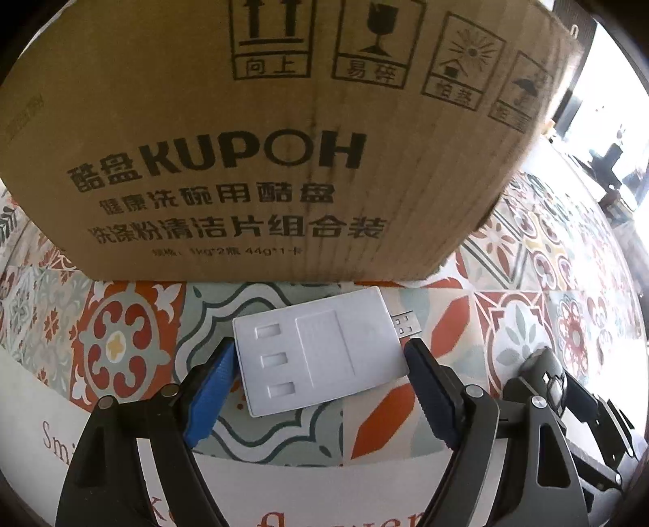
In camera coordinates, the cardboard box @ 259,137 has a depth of 56 mm.
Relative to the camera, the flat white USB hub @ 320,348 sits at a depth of 109 mm.
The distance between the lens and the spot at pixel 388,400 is 114 mm.
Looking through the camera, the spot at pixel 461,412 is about 62 mm away.
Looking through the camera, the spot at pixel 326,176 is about 69 mm away.
